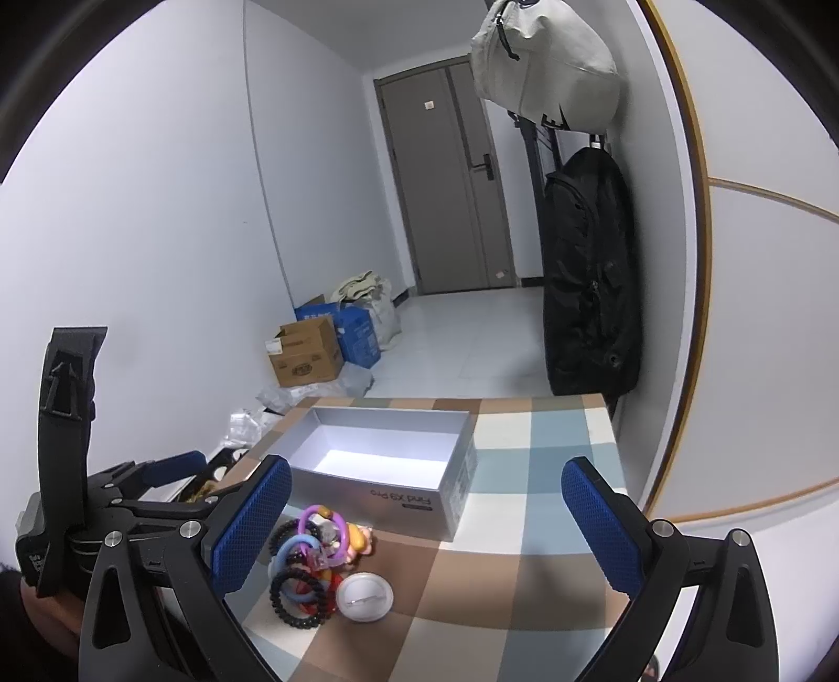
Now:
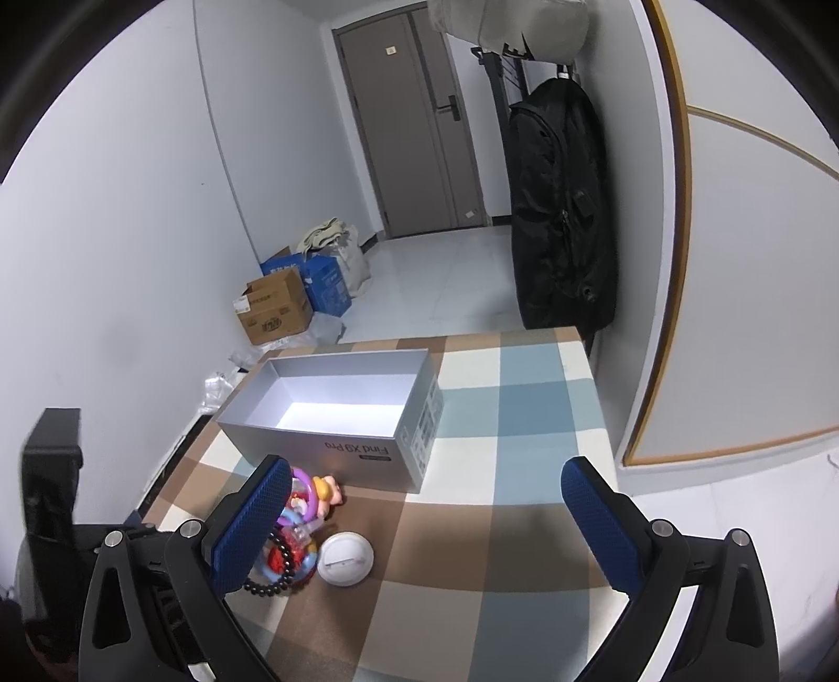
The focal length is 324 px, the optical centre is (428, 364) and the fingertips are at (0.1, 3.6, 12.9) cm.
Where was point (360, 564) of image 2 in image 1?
[380, 603]
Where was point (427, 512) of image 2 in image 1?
[459, 558]
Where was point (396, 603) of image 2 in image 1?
[425, 638]
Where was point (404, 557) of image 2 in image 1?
[434, 597]
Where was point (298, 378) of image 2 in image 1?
[339, 427]
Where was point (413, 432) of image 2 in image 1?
[453, 486]
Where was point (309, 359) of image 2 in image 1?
[352, 411]
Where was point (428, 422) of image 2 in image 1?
[464, 478]
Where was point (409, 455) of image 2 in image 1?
[448, 507]
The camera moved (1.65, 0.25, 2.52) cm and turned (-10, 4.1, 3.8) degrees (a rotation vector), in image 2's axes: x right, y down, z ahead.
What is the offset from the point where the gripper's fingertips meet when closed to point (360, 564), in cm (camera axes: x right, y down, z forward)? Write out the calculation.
Same point in image 1: (380, 603)
Lens distortion: too large to triangulate
Depth: about 18.3 cm
Right of the camera: about -4.5 cm
Down from the camera: about 13.4 cm
From the fingertips = (right, down, depth) - fingertips = (-4.5, 13.4, 18.3) - (0.1, 3.6, 12.9) = (-4.6, 9.8, 5.4) cm
Between the fingers? no
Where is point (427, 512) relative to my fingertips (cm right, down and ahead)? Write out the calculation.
Same point in image 1: (459, 558)
Lens distortion: too large to triangulate
Depth: about 21.1 cm
Right of the camera: about -0.1 cm
Down from the camera: about 10.4 cm
From the fingertips = (right, down, depth) - fingertips = (-0.1, 10.4, 21.1) - (0.1, 3.6, 12.9) = (-0.2, 6.8, 8.2) cm
Between the fingers? no
